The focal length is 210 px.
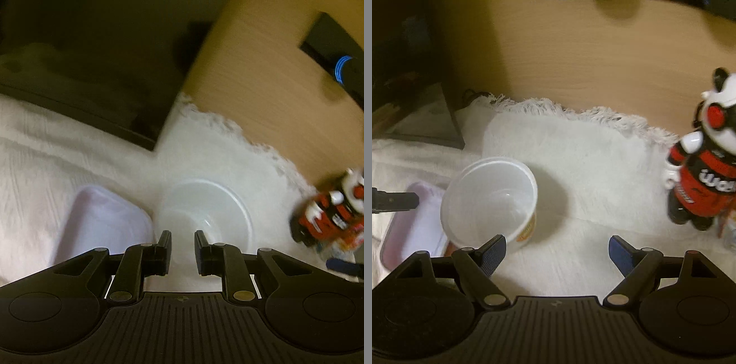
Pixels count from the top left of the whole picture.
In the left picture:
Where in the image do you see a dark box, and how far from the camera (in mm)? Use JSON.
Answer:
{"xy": [75, 73], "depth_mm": 200}

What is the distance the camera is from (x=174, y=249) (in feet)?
0.955

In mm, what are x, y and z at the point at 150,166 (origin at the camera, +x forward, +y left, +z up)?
(312, 47, 23)

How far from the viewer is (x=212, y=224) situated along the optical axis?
0.336 meters

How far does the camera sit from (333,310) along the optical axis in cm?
4.2

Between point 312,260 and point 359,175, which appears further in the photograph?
point 312,260

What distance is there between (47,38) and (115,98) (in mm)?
125

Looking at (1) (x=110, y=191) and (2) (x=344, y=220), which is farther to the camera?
(2) (x=344, y=220)

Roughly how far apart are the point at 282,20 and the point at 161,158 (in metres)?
0.290

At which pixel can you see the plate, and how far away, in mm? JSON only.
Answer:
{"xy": [103, 221], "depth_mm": 241}

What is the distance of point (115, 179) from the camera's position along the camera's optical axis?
0.925ft

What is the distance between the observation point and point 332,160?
37.3cm

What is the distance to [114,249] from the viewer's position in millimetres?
238

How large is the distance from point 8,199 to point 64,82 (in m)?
0.160

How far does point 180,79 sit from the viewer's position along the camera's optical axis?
20.0cm

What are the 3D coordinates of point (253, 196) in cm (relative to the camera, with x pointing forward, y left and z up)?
(37.3, -13.2, -2.8)

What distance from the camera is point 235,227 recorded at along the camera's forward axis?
0.996 ft

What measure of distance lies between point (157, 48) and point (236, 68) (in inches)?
6.39

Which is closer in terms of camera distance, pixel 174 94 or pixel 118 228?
pixel 174 94
